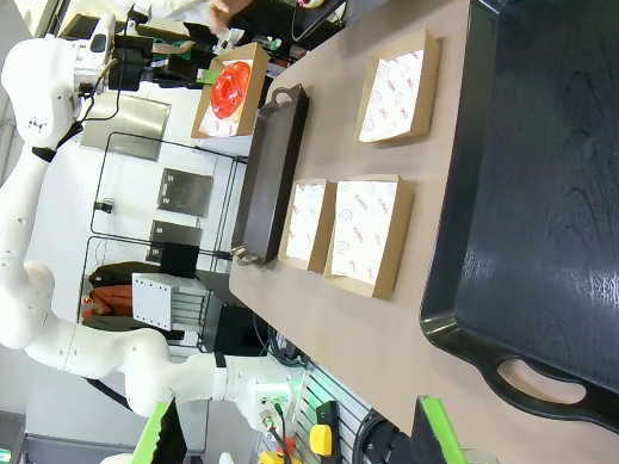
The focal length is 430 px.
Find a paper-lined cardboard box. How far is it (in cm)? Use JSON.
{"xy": [319, 204], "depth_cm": 68.1}
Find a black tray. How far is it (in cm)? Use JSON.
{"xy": [274, 124], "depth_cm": 99.9}
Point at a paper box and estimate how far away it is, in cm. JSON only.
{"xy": [401, 76], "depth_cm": 49.3}
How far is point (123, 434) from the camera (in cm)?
431.6
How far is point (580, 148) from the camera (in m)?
0.274
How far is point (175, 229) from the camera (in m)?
4.312
